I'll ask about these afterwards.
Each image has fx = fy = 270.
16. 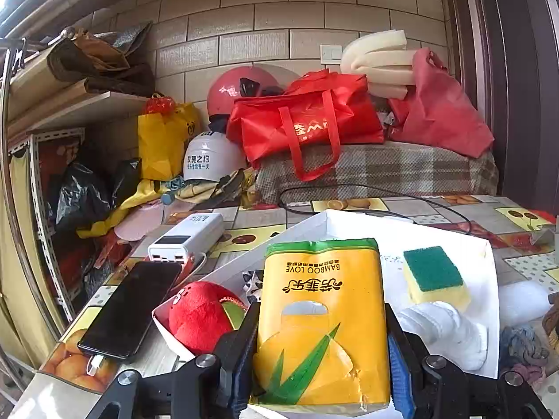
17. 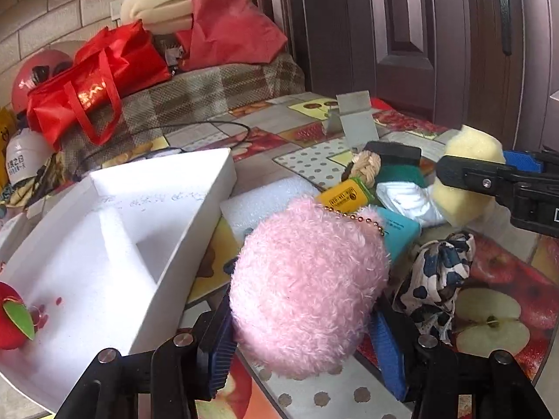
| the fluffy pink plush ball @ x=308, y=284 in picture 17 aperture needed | 5.3 centimeters |
